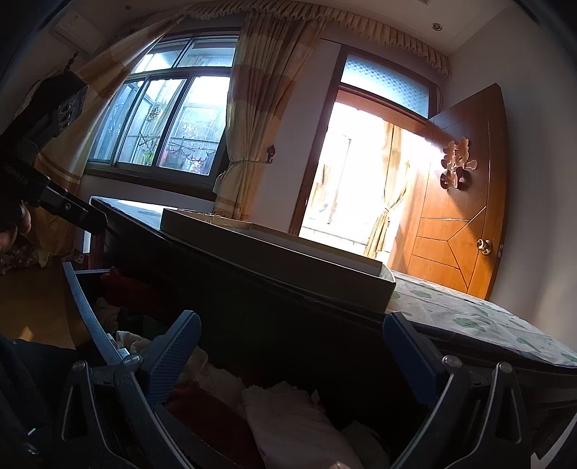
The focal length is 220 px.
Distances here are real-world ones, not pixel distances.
How far would I have to move to get from the spot at x=434, y=205 to the spot at x=474, y=185 in a straight line?
0.38 m
the depth at the spot at x=427, y=119?
1.43 m
camera to the spot at x=474, y=185 distance pls
0.82 m
Which is closer to where the photo was taken from, the spot at x=405, y=217 or the spot at x=227, y=93?
the spot at x=227, y=93
how far away is the spot at x=434, y=205 from the camera in this shot
1.19 m
